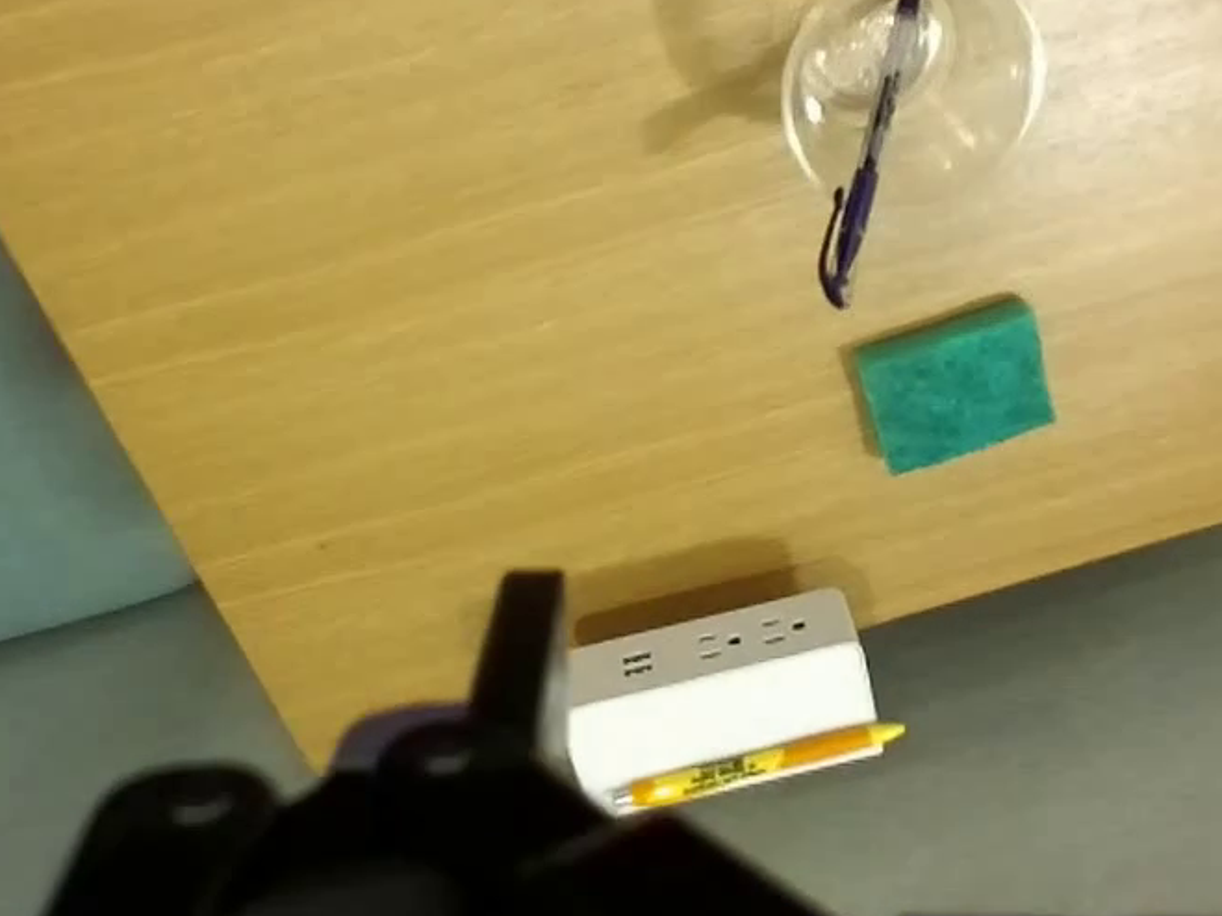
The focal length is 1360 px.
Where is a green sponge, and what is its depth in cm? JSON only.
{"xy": [954, 388], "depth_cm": 61.8}
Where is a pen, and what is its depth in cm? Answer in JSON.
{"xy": [707, 777], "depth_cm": 66.9}
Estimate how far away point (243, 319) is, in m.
0.577
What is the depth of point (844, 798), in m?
0.693
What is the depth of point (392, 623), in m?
0.671
